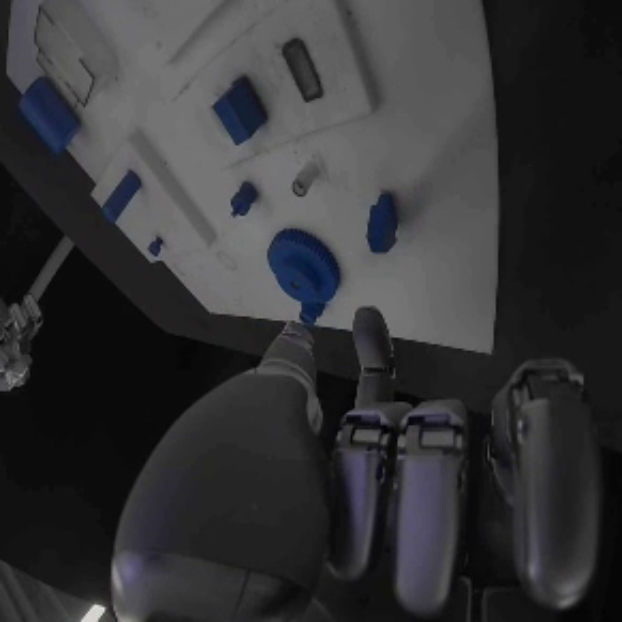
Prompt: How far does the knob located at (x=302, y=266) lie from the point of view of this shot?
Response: It's about 8.5in away.

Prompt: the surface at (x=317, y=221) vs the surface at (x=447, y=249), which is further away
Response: That would be the surface at (x=317, y=221).

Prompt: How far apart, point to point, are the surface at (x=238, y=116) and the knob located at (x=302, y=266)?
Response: Somewhere around 4.0in.

